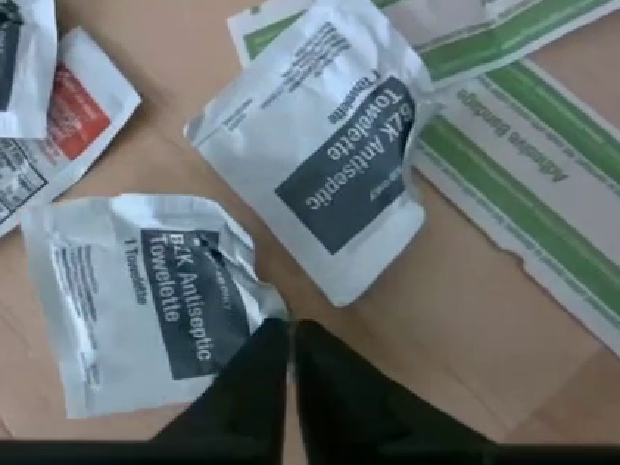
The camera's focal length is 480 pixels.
1. Does aligning the hand with the orange label located at (80, 121) involve moving right? (Y/N)
N
2. depth from camera for the orange label located at (80, 121)
Measure in meters.
about 0.088 m
3. How far left/right must the TCP travel to sit in line with the green-and-white strip located at (613, 231) (meters)?
right 0.048 m
